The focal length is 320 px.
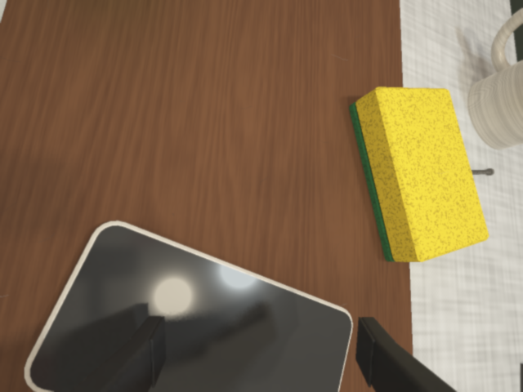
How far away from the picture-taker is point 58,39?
0.152 m

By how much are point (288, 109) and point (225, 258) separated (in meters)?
0.100

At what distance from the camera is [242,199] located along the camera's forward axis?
0.578ft

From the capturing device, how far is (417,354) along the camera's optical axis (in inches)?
8.21

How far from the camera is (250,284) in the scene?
0.161m

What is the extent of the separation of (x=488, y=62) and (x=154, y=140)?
32.7cm

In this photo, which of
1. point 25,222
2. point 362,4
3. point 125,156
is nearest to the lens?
point 25,222

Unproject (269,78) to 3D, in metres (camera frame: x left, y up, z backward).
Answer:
(-0.005, 0.073, -0.199)

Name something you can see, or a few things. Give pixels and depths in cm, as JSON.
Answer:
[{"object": "sponge", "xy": [417, 173], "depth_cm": 19.7}, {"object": "bolt", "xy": [486, 172], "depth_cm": 26.8}, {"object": "phone", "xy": [204, 321], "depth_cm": 14.8}]

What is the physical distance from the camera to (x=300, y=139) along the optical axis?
0.200 metres

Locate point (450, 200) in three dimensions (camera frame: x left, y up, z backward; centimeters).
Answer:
(-12.2, -0.3, -20.6)

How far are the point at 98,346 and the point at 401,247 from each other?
169 mm

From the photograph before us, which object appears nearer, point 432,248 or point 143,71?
point 143,71

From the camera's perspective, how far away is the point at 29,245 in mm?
133

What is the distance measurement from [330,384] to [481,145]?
9.45 inches

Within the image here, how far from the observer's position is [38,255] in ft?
0.438

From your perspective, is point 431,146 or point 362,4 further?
point 362,4

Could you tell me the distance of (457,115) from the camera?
0.896 ft
